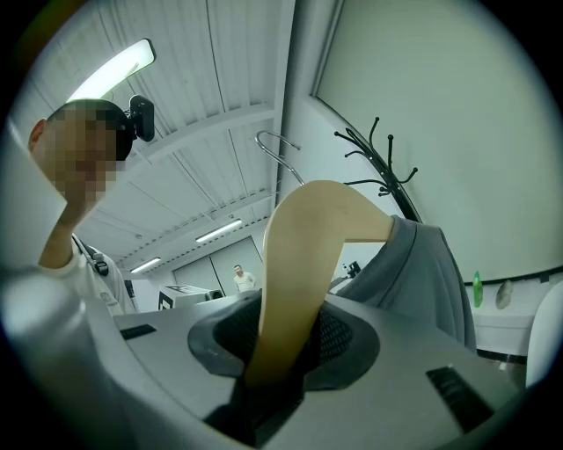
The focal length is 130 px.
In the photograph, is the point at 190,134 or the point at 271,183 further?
the point at 271,183

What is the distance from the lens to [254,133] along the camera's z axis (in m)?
1.546

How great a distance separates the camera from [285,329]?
77mm

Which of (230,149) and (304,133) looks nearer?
(304,133)

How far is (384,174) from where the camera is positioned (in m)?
0.513

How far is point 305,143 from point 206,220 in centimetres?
252.9

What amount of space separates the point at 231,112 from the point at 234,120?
15.4 cm

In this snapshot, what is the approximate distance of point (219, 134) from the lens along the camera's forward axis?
133.7 centimetres

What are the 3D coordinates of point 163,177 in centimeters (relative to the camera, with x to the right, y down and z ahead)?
(-163.1, -63.2, 139.7)

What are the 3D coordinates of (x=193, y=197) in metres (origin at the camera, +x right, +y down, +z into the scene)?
(-1.597, -0.480, 2.084)

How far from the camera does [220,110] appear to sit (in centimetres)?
106.6

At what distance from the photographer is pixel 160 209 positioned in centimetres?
185.7

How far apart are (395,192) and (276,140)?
5.269 feet

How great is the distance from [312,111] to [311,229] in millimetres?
1398

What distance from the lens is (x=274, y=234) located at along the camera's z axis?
81mm

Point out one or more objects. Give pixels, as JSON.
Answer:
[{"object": "wooden hanger", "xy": [308, 236]}, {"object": "grey garment", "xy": [422, 272]}]

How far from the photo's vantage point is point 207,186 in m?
2.047

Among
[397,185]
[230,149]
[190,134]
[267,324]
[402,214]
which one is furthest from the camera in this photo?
[230,149]
